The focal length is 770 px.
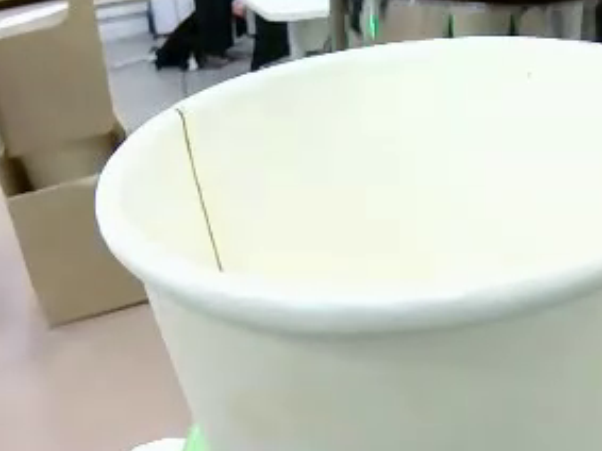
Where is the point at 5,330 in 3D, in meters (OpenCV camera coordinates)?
(-0.195, 0.071, 0.485)

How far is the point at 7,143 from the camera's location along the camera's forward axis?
531mm

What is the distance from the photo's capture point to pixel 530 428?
0.075m

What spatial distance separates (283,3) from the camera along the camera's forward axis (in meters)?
1.548

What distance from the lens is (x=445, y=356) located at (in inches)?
2.75

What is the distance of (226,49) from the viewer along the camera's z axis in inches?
199.96

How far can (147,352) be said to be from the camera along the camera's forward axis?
449mm

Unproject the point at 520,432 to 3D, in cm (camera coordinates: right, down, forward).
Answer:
(2.2, 2.2, 7.5)

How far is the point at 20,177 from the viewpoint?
0.567m

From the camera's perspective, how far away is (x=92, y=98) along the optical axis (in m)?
0.536

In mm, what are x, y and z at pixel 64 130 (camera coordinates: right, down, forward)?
(-172, -66, 542)

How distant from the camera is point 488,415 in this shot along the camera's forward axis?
74mm
